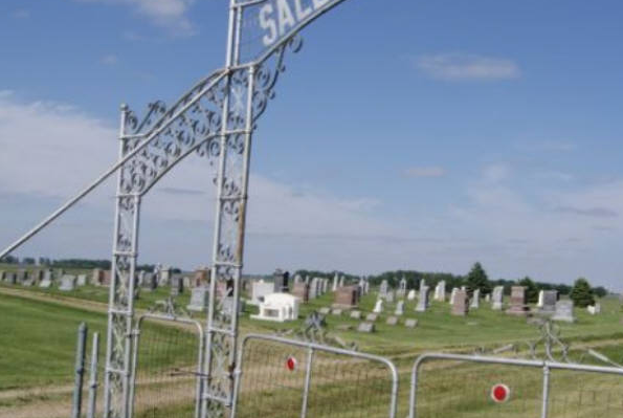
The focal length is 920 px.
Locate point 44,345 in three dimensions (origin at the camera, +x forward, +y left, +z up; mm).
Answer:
(20621, 5765, -2942)

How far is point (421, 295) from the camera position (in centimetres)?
3559

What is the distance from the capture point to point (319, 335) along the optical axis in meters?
8.24

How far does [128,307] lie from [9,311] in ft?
58.9

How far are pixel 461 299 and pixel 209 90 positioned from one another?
26.0 m

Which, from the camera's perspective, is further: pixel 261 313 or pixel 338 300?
pixel 338 300

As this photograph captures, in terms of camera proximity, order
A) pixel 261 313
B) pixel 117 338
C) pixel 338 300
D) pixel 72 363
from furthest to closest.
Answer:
1. pixel 338 300
2. pixel 261 313
3. pixel 72 363
4. pixel 117 338

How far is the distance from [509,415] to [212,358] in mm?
5584

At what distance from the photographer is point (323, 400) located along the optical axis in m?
13.5

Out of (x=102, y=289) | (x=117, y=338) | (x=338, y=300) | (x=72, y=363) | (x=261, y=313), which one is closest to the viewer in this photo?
(x=117, y=338)

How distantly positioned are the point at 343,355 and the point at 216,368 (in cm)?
152

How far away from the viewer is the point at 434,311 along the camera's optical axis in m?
34.2

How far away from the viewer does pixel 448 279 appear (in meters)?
52.6

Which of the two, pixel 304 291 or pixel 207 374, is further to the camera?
pixel 304 291

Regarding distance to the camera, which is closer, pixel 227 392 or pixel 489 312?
pixel 227 392

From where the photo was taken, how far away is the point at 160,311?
977cm

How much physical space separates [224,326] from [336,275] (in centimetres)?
3656

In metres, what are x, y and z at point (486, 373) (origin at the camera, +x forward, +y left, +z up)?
(16.09, -3.08, -2.89)

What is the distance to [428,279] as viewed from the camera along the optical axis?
53385 mm

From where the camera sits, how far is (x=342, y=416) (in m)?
12.2

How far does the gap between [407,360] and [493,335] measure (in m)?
7.42

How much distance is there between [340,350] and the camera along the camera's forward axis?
758 cm

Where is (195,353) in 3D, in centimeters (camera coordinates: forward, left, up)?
(1826, 224, -281)
